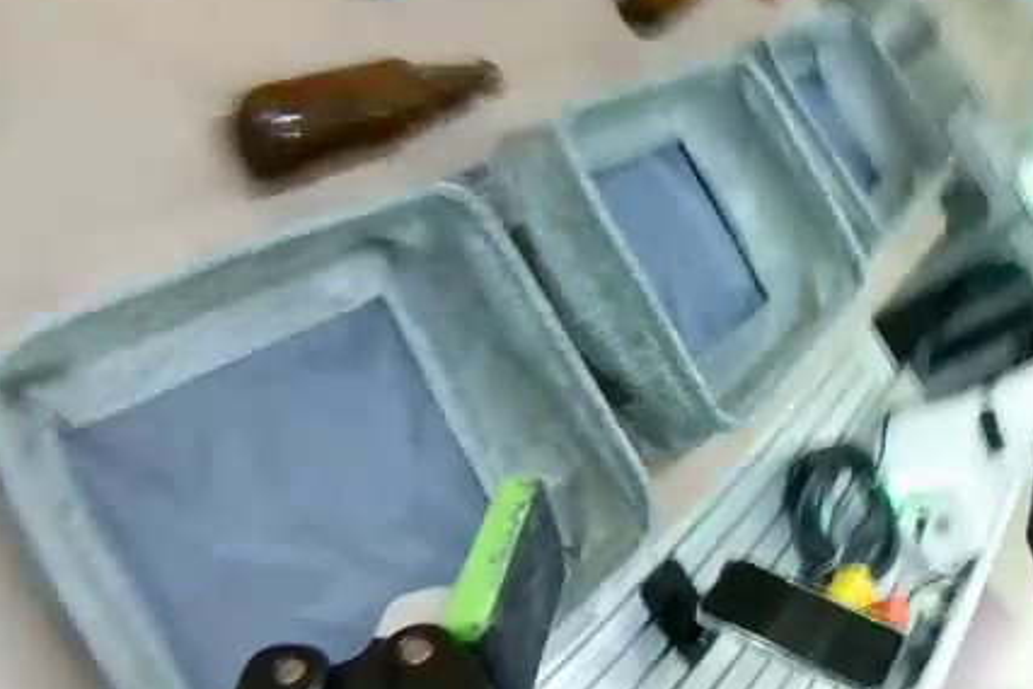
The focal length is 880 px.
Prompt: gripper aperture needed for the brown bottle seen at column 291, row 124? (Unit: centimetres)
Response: 4.8

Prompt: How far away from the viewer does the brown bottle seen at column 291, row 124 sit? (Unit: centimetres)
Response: 44.1

